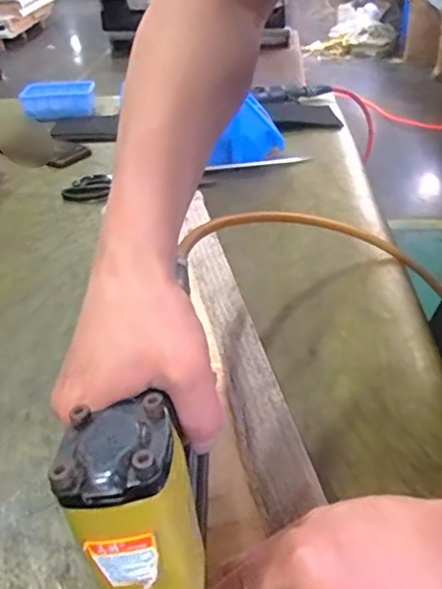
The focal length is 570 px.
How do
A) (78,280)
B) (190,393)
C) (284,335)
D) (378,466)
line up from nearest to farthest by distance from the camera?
(190,393) → (378,466) → (284,335) → (78,280)

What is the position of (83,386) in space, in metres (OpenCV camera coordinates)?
(-0.065, 0.043, 0.277)

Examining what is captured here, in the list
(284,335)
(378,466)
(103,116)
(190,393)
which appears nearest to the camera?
(190,393)

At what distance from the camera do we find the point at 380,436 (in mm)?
452

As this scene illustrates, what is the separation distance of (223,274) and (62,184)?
0.40 meters

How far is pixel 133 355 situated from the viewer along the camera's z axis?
0.28 meters

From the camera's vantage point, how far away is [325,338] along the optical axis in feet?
1.83

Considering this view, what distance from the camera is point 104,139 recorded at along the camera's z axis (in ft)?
3.27

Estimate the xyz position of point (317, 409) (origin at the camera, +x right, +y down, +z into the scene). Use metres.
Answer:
(0.082, 0.096, 0.484)

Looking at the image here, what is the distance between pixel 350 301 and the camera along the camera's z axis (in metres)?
0.60

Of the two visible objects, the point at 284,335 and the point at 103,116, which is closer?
the point at 284,335

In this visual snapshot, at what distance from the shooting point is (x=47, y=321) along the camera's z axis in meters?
0.60

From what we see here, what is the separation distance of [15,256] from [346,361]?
41.6cm

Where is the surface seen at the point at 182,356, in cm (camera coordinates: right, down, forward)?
(-1.8, 2.9, 27.7)

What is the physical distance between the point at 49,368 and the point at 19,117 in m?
0.79

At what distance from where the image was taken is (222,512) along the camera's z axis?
375mm

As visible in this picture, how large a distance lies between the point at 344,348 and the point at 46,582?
0.31 metres

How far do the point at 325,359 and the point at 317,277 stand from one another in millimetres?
131

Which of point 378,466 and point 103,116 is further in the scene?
point 103,116

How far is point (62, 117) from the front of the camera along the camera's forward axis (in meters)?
1.10

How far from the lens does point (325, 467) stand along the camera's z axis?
1.429 feet

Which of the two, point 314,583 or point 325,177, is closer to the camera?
point 314,583

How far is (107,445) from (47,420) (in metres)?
0.29
